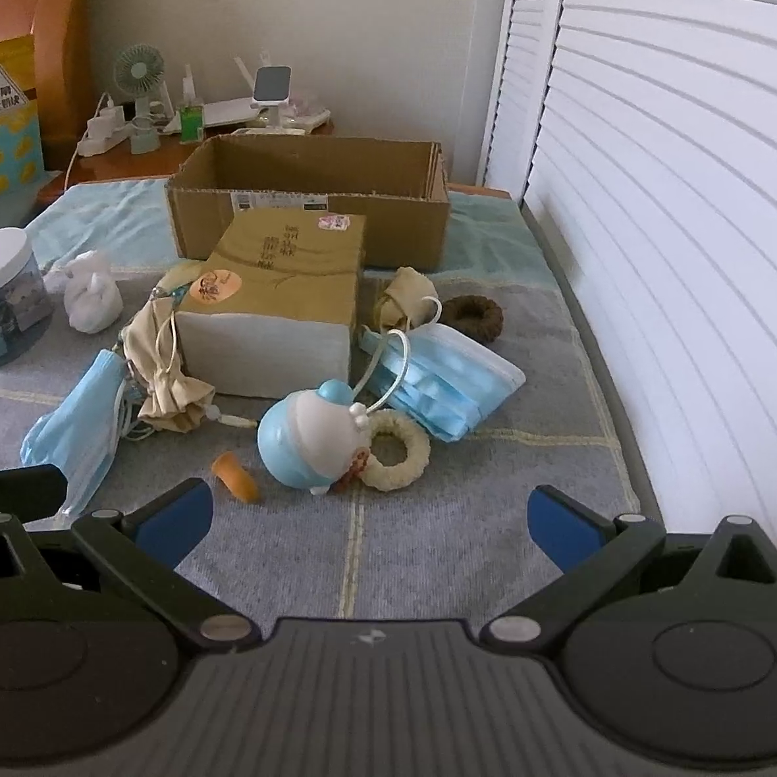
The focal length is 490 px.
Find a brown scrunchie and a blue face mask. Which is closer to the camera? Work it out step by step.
Brown scrunchie: at (478, 317), depth ~ 32.3 cm
Blue face mask: at (76, 439), depth ~ 21.6 cm
Comparison: 21.6 < 32.3
Answer: blue face mask
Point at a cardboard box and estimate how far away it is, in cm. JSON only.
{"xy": [339, 162], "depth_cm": 45.0}
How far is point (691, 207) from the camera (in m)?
0.23
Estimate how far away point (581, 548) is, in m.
0.10
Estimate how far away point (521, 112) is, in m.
0.69
